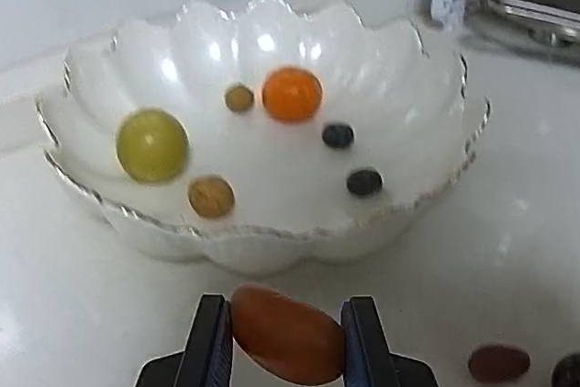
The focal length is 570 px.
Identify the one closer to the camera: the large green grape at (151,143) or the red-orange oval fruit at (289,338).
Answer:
red-orange oval fruit
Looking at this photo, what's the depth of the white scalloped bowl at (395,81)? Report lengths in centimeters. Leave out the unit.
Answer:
41.4
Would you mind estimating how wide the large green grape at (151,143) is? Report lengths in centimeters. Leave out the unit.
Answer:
4.6
